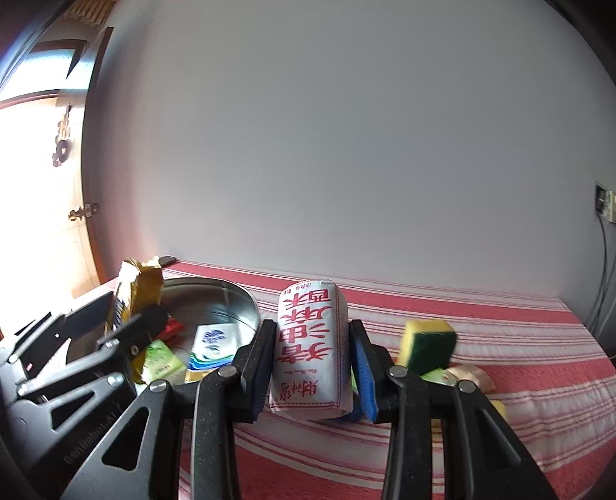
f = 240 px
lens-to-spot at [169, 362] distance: 8 inches
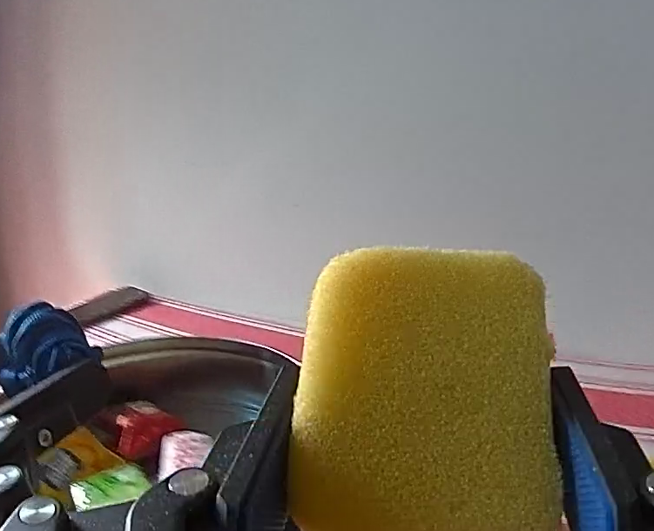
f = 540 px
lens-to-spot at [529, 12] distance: 15 inches
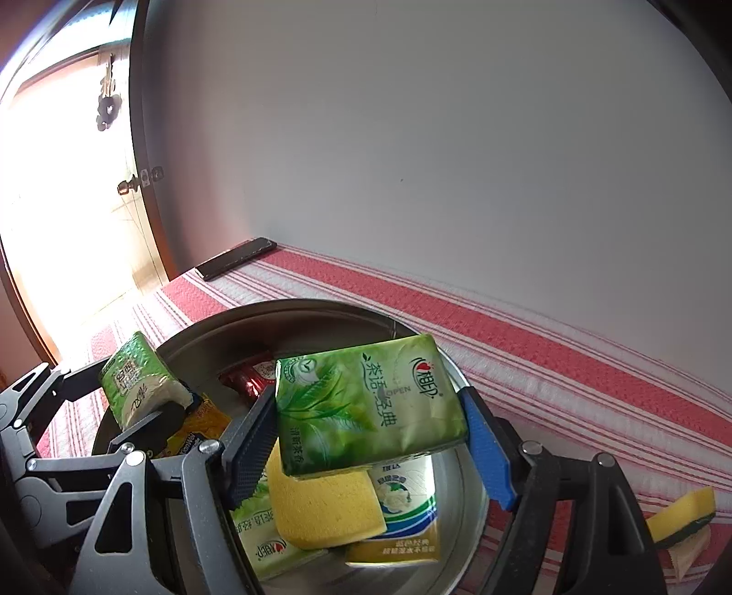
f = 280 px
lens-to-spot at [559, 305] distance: 11 inches
